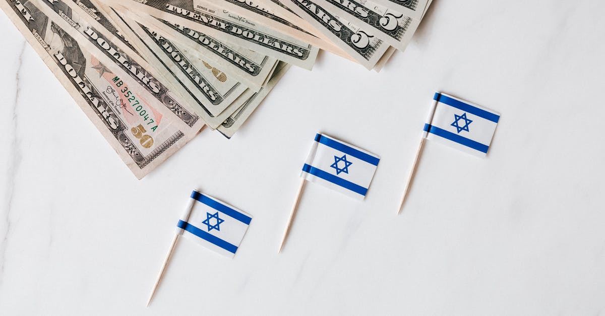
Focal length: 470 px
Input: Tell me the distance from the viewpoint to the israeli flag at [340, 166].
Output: Maybe 25.7 cm.
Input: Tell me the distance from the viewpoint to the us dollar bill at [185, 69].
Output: Maybe 24.8 cm.
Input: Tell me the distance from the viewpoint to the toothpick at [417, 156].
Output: Maybe 25.7 cm.
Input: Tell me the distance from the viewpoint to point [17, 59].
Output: Maybe 25.4 cm.
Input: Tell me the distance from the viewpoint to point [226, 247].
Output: Maybe 26.2 cm.
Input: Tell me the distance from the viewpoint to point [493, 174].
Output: Maybe 26.3 cm.
